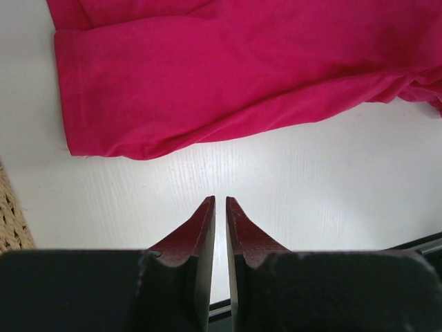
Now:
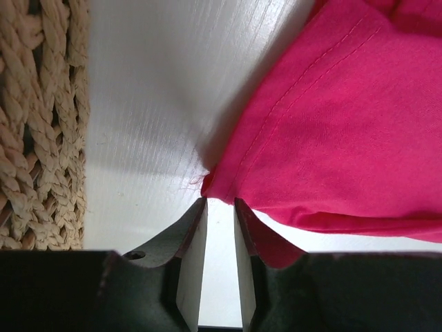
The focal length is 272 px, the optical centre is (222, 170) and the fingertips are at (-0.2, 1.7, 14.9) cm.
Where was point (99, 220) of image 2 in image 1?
[37, 216]
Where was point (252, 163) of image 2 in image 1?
[85, 122]
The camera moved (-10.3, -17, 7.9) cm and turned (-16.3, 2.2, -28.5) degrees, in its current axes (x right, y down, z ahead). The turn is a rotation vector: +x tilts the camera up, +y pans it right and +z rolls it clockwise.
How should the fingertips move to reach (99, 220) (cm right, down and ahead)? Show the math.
In image 1: (37, 216)
Lens distortion: small
Corrected for the turn = (37, 216) rotated by (16.3, -2.2, 28.5) degrees = (34, 38)
Disparity in y = 38 - 220 = -182 px
Pixels from centre = 38 - 170 = -132 px
Depth = (focal length * move down - pixels from centre * move ahead) / disparity = (272 * (-17) - (-132) * 7.9) / (-182) = (-4624 - (-1042.8)) / (-182) = -3581.2 / (-182) = 19.7 cm
Right of the camera = (x - centre x) * depth / focal length = (99 - 222) * 19.7 / 272 = -8.9 cm
Down from the camera = (y - centre y) * depth / focal length = (220 - 170) * 19.7 / 272 = 3.6 cm
Offset = (right, down, depth) - fingertips = (-8.9, 3.6, 19.7) - (-0.2, 1.7, 14.9) = (-8.7, 1.9, 4.8) cm
Would closing now pinch that exact spot? no
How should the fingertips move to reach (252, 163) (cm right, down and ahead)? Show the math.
In image 1: (85, 122)
Lens distortion: small
Corrected for the turn = (85, 122) rotated by (16.3, -2.2, 28.5) degrees = (119, -39)
Disparity in y = -39 - 163 = -202 px
Pixels from centre = -39 - 170 = -209 px
Depth = (focal length * move down - pixels from centre * move ahead) / disparity = (272 * (-17) - (-209) * 7.9) / (-202) = (-4624 - (-1651.1)) / (-202) = -2972.9 / (-202) = 14.7 cm
Right of the camera = (x - centre x) * depth / focal length = (252 - 222) * 14.7 / 272 = 1.6 cm
Down from the camera = (y - centre y) * depth / focal length = (163 - 170) * 14.7 / 272 = -0.4 cm
Offset = (right, down, depth) - fingertips = (1.6, -0.4, 14.7) - (-0.2, 1.7, 14.9) = (1.8, -2.1, -0.2) cm
Would closing now pinch that exact spot? maybe
